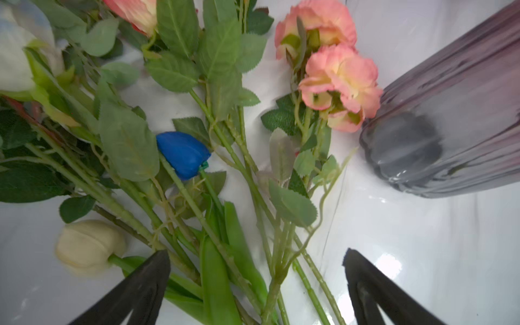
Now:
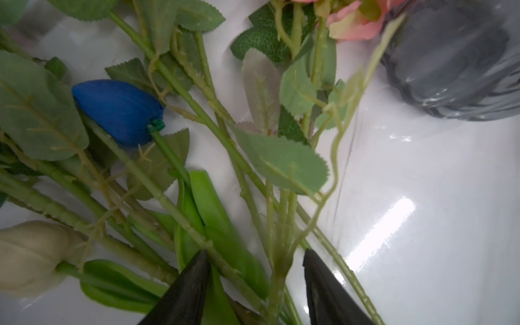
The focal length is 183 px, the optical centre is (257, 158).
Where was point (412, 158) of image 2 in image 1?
[381, 216]
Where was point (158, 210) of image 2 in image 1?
[195, 227]
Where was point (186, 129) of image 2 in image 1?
[224, 171]
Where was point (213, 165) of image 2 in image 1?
[238, 199]
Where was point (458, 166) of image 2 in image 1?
[412, 226]
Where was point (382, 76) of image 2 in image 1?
[362, 155]
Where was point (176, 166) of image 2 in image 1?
[213, 196]
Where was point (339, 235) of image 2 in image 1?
[325, 267]
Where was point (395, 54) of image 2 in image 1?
[371, 144]
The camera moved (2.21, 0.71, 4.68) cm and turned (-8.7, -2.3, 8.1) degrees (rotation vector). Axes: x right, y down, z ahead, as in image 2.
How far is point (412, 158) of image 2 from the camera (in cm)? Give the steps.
Same point in image 1: (381, 216)
Lens distortion: small
Corrected for the turn = (381, 216) rotated by (8.7, 2.3, -8.1) degrees = (393, 170)
Parallax in x = 393 - 412 = -19 px
Pixels from centre = 393 - 257 = 136 px
Depth = (focal length * move right - pixels from centre * move ahead) / parallax = (183 * 2.21 - 136 * 4.68) / (-19) = (404.43 - 636.48) / (-19) = -232.05 / (-19) = 12.2 cm
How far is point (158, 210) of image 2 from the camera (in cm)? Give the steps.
Same point in image 1: (195, 227)
Lens distortion: small
Corrected for the turn = (195, 227) rotated by (8.7, 2.3, -8.1) degrees = (214, 203)
Parallax in x = 214 - 158 = 56 px
Pixels from centre = 214 - 257 = -43 px
Depth = (focal length * move right - pixels from centre * move ahead) / parallax = (183 * 2.21 - (-43) * 4.68) / 56 = (404.43 - (-201.24)) / 56 = 605.67 / 56 = 10.8 cm
